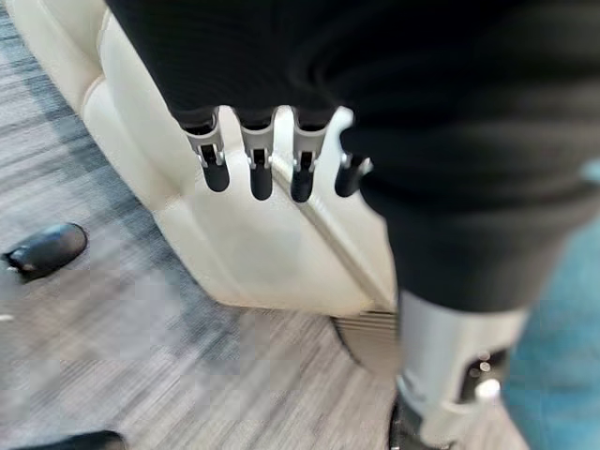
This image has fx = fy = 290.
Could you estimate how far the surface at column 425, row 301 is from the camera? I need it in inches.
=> approximately 2.8in
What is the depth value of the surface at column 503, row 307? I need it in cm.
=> approximately 6.3cm
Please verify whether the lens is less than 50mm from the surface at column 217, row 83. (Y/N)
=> N
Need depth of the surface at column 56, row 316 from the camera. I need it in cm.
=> approximately 49.6cm
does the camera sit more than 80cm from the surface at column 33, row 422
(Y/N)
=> N
